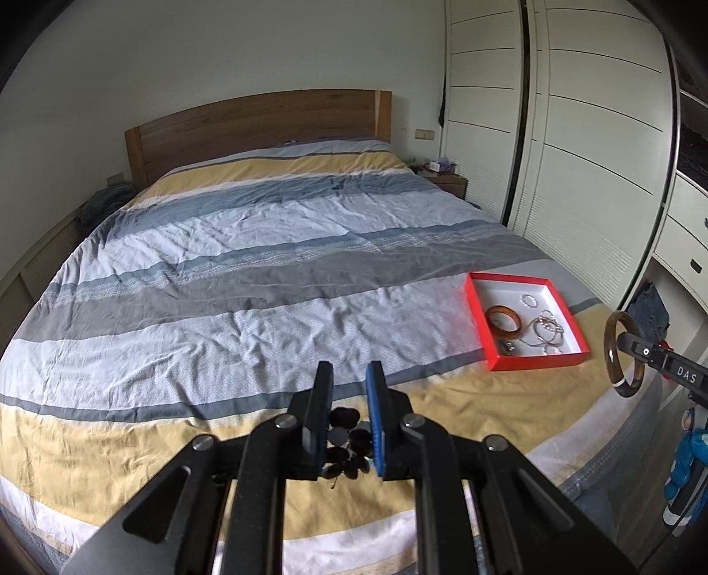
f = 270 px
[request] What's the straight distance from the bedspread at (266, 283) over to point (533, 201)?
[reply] 148.4 cm
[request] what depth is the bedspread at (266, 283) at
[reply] 52.0 cm
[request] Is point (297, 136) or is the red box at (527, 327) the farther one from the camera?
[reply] Point (297, 136)
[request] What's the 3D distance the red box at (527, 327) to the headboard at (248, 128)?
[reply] 178.7 cm
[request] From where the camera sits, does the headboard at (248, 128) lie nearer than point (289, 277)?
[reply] Nope
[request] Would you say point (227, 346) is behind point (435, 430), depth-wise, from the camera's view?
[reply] Yep
